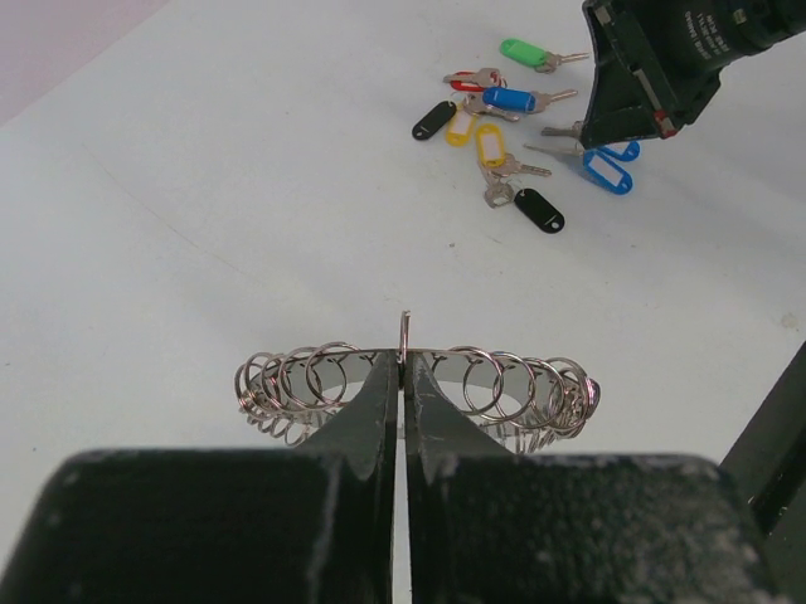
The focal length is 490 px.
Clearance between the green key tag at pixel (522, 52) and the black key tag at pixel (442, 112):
8 cm
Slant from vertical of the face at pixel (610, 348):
90 deg
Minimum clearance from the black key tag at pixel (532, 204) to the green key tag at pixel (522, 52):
14 cm
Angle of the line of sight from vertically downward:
23 deg
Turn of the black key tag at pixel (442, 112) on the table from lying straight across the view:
46 deg
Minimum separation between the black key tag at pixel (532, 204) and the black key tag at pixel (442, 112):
10 cm
